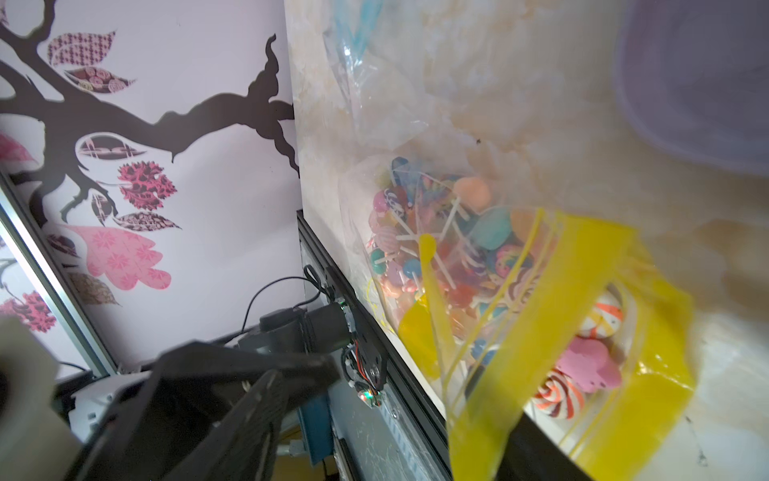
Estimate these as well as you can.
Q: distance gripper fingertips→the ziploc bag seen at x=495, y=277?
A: 9.5 centimetres.
